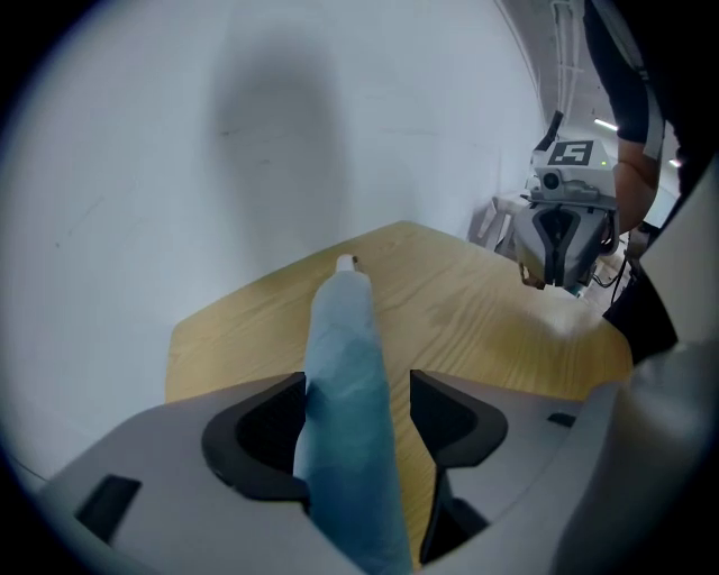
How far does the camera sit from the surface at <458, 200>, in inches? 24.0in.
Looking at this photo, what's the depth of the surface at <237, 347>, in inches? 7.5in.
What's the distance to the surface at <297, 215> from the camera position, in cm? 29.8cm.
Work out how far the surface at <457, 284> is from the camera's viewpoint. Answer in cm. 24.8cm.
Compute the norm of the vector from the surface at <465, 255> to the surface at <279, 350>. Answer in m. 0.362m.
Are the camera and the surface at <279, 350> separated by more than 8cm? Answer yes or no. Yes.
